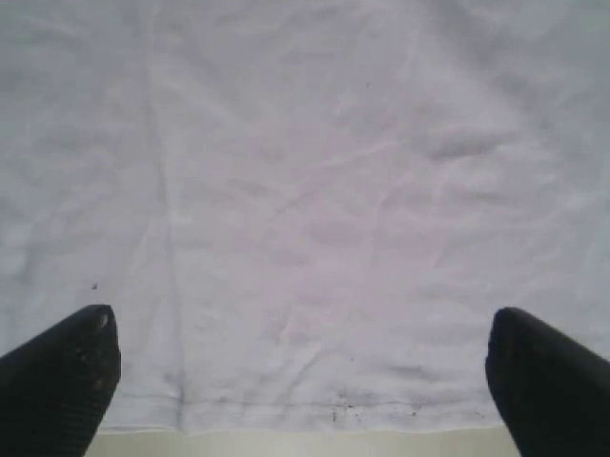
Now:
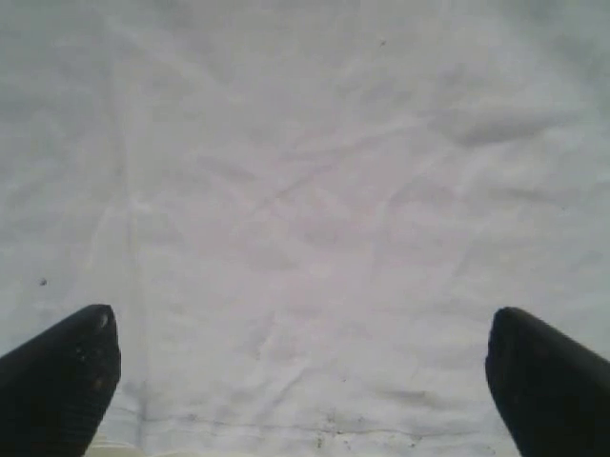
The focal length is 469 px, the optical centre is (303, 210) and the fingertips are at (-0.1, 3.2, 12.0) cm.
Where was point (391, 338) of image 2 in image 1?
[389, 320]
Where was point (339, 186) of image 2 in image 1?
[339, 195]
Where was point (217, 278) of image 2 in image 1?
[242, 276]
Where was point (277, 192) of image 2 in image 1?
[289, 202]
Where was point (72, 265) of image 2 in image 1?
[121, 270]
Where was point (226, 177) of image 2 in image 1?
[247, 192]
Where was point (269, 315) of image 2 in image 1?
[286, 306]
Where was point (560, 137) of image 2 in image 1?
[509, 152]
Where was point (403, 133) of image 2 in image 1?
[387, 152]
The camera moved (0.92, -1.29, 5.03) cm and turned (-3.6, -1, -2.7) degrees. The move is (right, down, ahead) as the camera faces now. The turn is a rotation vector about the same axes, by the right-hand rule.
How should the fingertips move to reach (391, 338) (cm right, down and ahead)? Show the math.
Match in image 1: (389, 320)
Lens distortion: small
Without the rotation = (389, 320) rotated by (3.6, 1, 2.7) degrees = (392, 294)
Shift in y = 294 − 338 = -44 px
Pixels from centre = 294 − 210 = 84 px
Depth = (focal length × move down − pixels from centre × move ahead) / shift = (469 × (-1.29) − 84 × 5.03) / (-44) = (-605.01 − 422.52) / (-44) = -1027.53 / (-44) = 23.4 cm
Right of the camera = (x − centre x) × depth / focal length = (391 − 303) × 23.4 / 469 = 4.4 cm
Down from the camera = (y − centre y) × depth / focal length = (338 − 210) × 23.4 / 469 = 6.4 cm
From the fingertips = (right, down, depth) − fingertips = (4.4, 6.4, 23.4) − (-0.1, 3.2, 12.0) = (4.5, 3.2, 11.4) cm
Between the fingers? no
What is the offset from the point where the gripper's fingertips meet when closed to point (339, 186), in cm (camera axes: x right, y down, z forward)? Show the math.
Match in image 1: (339, 195)
Lens distortion: small
Without the rotation = (339, 195) rotated by (3.6, 1, 2.7) degrees = (349, 167)
Shift in y = 167 − 186 = -19 px
Pixels from centre = 167 − 210 = -43 px
Depth = (focal length × move down − pixels from centre × move ahead) / shift = (469 × (-1.29) − (-43) × 5.03) / (-19) = (-605.01 − (-216.29)) / (-19) = -388.72 / (-19) = 20.5 cm
Right of the camera = (x − centre x) × depth / focal length = (339 − 303) × 20.5 / 469 = 1.6 cm
Down from the camera = (y − centre y) × depth / focal length = (186 − 210) × 20.5 / 469 = -1.0 cm
From the fingertips = (right, down, depth) − fingertips = (1.6, -1.0, 20.5) − (-0.1, 3.2, 12.0) = (1.7, -4.2, 8.5) cm
Between the fingers? no
